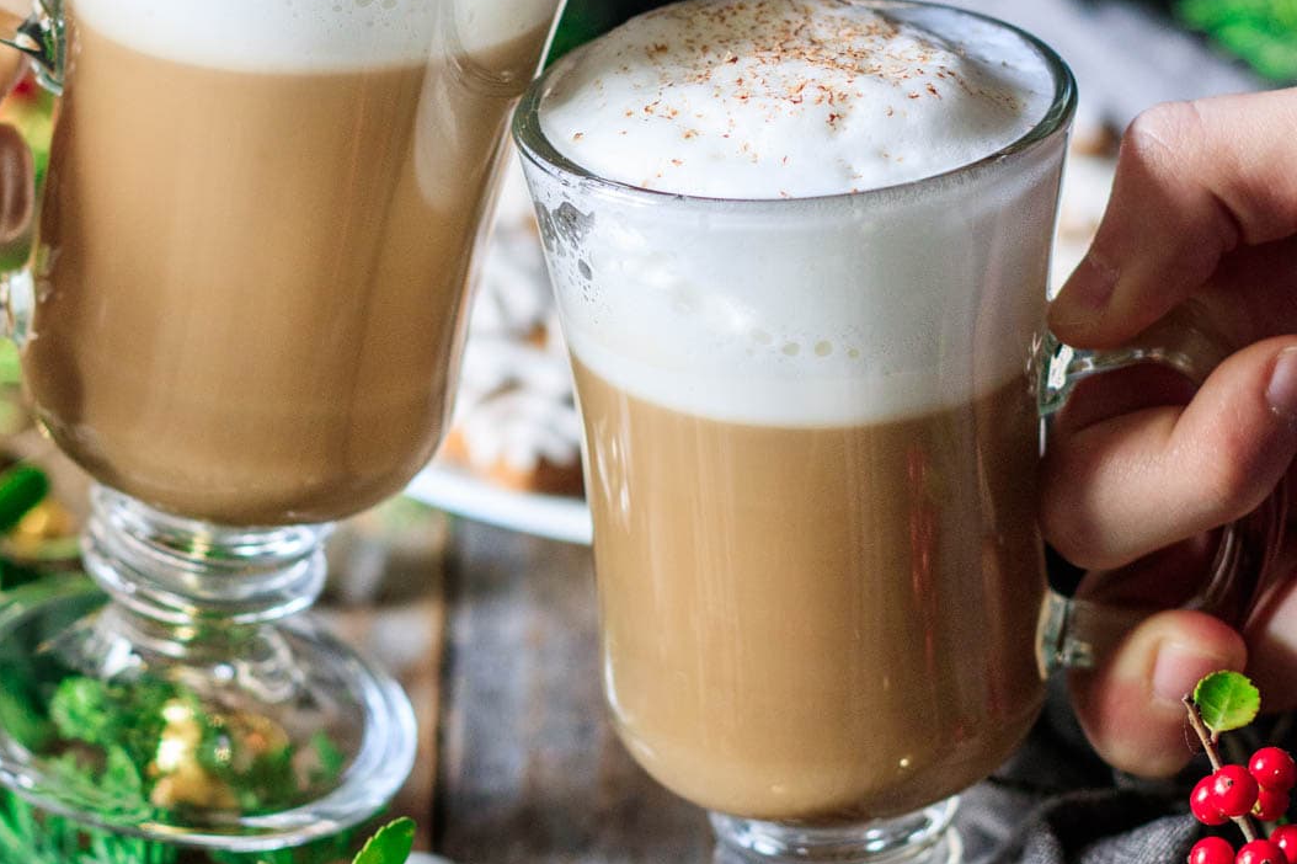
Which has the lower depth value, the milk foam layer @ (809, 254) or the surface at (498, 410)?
The milk foam layer @ (809, 254) is closer to the camera.
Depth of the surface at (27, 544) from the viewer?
604 mm.
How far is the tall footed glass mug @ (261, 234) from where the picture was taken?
That's 471 mm.
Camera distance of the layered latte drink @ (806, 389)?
Estimated at 430 mm.
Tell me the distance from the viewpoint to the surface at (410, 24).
Around 454 mm.
